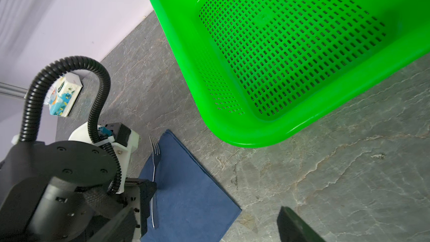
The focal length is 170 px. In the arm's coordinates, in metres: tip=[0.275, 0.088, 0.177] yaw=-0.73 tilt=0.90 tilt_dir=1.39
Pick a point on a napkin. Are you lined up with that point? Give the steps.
Napkin: pixel (191, 210)
Where the gripper would land if lowered straight down: (270, 188)
Error right in the picture ~ -0.131 m
Error up in the picture ~ -0.039 m
Picture right, in the arm's axes = (cos(yaw), sin(yaw)) = (cos(-0.73), sin(-0.73)) = (0.745, -0.667)
Picture up, in the arm's axes = (-sin(yaw), cos(yaw)) = (0.667, 0.745)
Move = error right * picture right + error up * picture up = -0.131 * (0.745, -0.667) + (-0.039) * (0.667, 0.745) = (-0.124, 0.058) m
New position = tip + move = (0.275, 0.088) + (-0.124, 0.058) = (0.151, 0.146) m
Distance to move = sqrt((-0.124)**2 + 0.058**2) = 0.137 m
Lined up (within 0.02 m)? 0.137 >= 0.02, so no
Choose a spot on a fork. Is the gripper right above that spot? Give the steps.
Fork: pixel (154, 158)
Where the gripper would land if lowered straight down: (270, 188)
Error right in the picture ~ -0.228 m
Error up in the picture ~ 0.044 m
Picture right, in the arm's axes = (cos(yaw), sin(yaw)) = (cos(-0.73), sin(-0.73)) = (0.745, -0.667)
Picture up, in the arm's axes = (-sin(yaw), cos(yaw)) = (0.667, 0.745)
Move = error right * picture right + error up * picture up = -0.228 * (0.745, -0.667) + 0.044 * (0.667, 0.745) = (-0.141, 0.185) m
New position = tip + move = (0.275, 0.088) + (-0.141, 0.185) = (0.134, 0.273) m
Distance to move = sqrt((-0.141)**2 + 0.185**2) = 0.233 m
Lined up (within 0.02 m)? 0.233 >= 0.02, so no
